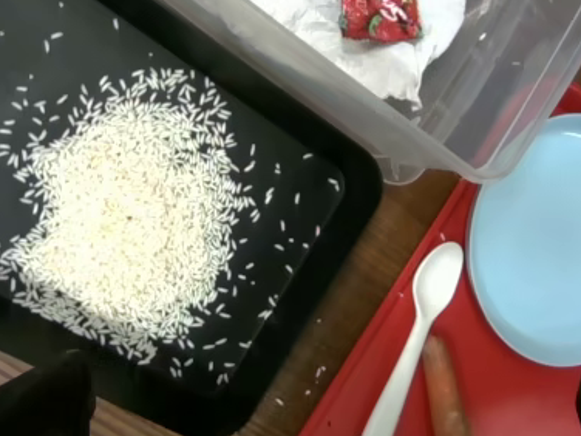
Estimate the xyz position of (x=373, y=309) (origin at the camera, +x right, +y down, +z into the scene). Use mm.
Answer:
(57, 63, 342)

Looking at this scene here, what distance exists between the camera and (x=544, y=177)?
14.07 inches

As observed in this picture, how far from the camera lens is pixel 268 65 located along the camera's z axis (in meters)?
0.28

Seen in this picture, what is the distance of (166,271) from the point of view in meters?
0.30

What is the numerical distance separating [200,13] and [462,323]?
10.50 inches

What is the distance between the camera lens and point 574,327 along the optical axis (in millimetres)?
371

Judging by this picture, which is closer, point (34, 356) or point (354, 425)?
point (34, 356)

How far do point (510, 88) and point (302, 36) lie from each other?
134 mm

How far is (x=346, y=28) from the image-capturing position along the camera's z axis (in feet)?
0.97

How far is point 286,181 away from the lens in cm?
31.9

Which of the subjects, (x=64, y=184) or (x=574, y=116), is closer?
(x=64, y=184)

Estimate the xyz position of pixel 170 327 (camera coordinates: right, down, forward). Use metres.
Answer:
(-0.071, 0.065, 0.310)

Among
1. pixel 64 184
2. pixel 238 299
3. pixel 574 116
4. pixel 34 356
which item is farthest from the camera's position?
pixel 574 116

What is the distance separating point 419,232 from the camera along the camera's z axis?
345mm

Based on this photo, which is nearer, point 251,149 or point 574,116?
point 251,149

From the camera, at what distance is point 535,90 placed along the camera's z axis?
25.0 cm

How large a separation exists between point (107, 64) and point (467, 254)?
25.8cm

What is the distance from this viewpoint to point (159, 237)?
301 millimetres

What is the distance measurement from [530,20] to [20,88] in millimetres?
319

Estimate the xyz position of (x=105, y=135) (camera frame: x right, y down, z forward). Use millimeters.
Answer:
(-104, -47, 293)

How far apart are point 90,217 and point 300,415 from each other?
18.2 centimetres

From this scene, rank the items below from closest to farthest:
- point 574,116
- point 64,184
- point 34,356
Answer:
point 34,356, point 64,184, point 574,116

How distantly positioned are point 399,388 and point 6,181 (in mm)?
268
